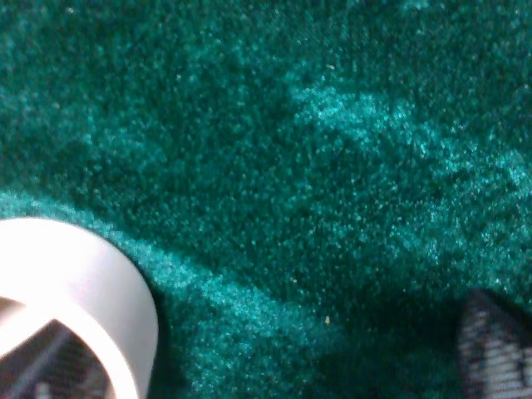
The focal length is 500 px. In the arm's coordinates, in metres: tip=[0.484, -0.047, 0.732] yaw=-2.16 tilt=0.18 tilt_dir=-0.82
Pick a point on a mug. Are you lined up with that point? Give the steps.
Mug: at (84, 275)
Going straight down, the gripper lands at: (281, 317)
Gap right in the image ≈ -0.039 m
Gap up in the image ≈ 0.022 m
Image right, in the arm's axes = (cos(yaw), sin(yaw)) = (cos(-2.16), sin(-2.16)) = (-0.556, -0.831)
Image up, in the arm's axes = (-sin(yaw), cos(yaw)) = (0.831, -0.556)
Move = gap right × image right + gap up × image up = -0.039 × (-0.556, -0.831) + 0.022 × (0.831, -0.556) = (0.040, 0.020) m
Goal = tip + move = (0.484, -0.047) + (0.040, 0.020) = (0.524, -0.027) m
Distance to move = √(0.040² + 0.020²) = 0.045 m
Lined up (within 0.02 m)? 0.045 ≥ 0.02, so no
